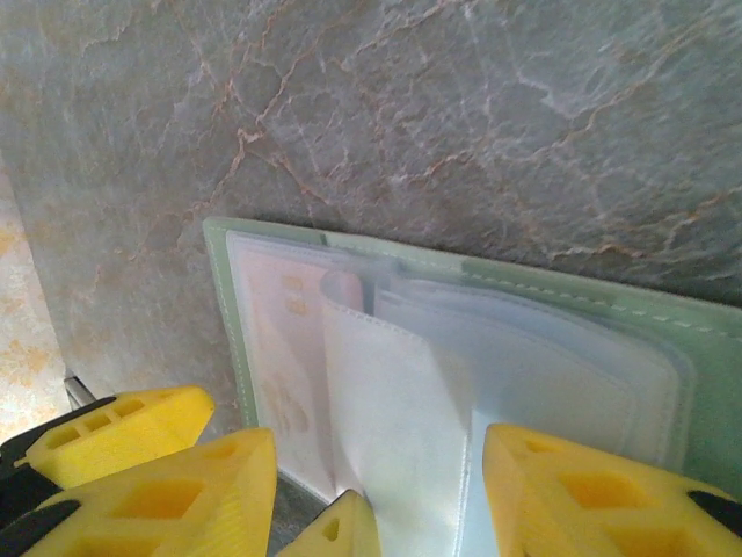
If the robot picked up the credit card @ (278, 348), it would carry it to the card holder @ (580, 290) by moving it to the right in the frame.
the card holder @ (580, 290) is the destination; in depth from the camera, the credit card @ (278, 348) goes closer
